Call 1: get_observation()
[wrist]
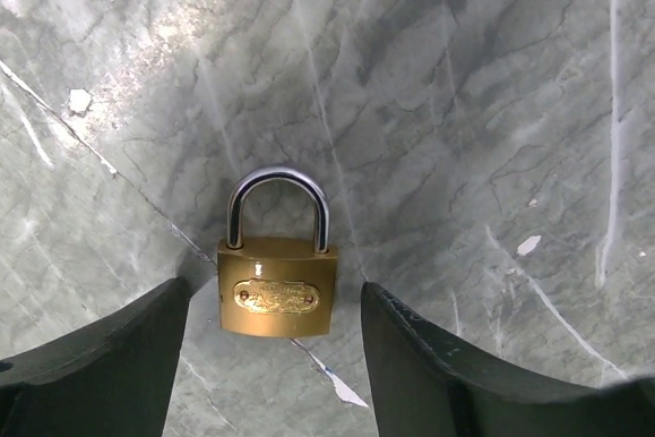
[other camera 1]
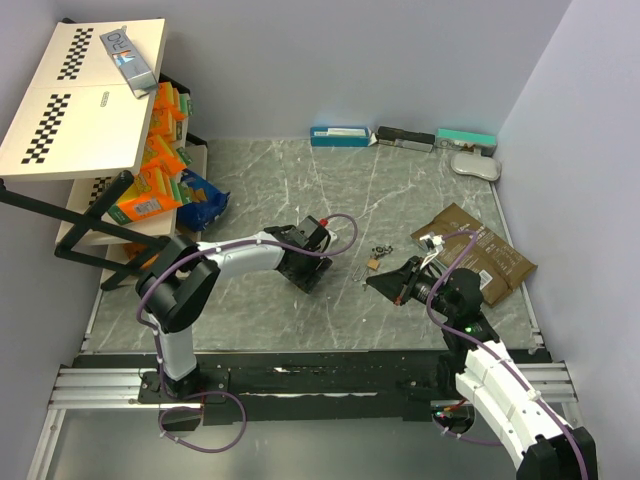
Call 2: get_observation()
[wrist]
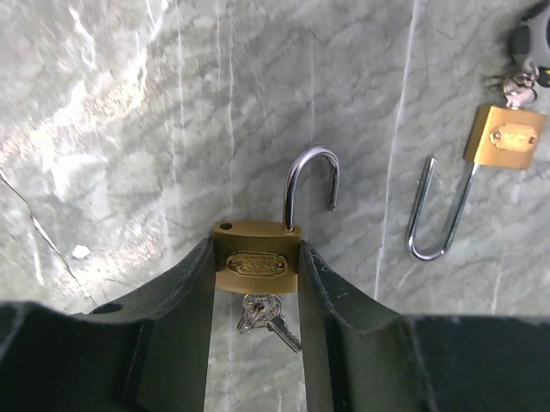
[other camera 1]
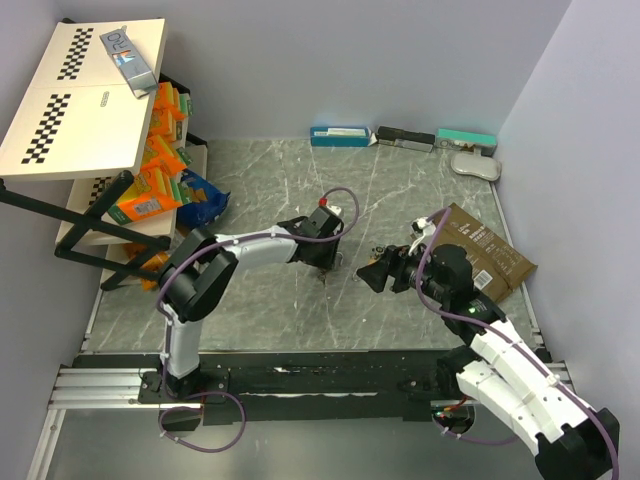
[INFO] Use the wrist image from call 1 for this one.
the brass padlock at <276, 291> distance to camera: 13.7 cm.
